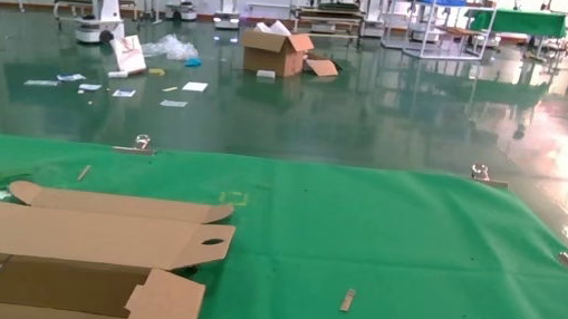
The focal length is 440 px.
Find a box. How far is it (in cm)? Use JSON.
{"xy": [275, 52], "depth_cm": 404.5}
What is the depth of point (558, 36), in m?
4.506
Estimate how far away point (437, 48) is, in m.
5.121
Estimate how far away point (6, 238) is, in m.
0.444
